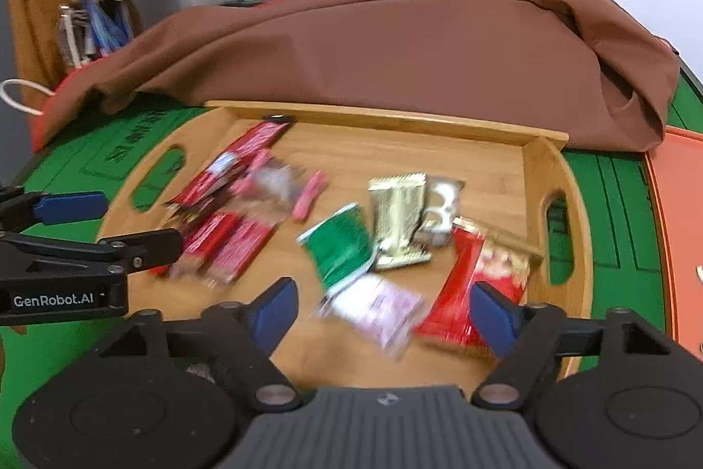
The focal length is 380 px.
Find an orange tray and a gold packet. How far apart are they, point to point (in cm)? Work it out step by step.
Orange tray: pixel (699, 195), depth ≈ 29.1 cm
Gold packet: pixel (397, 197), depth ≈ 27.8 cm
Offset in the image plane ≈ 30.7 cm
Depth offset = 29.1 - 27.8 = 1.3 cm
Distance = √(offset in the image plane² + depth offset²) = √(30.7² + 1.3²) = 30.7 cm
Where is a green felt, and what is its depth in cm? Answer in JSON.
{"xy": [98, 151], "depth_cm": 38.8}
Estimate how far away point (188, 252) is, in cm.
24.6
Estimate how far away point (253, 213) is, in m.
0.282
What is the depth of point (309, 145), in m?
0.351
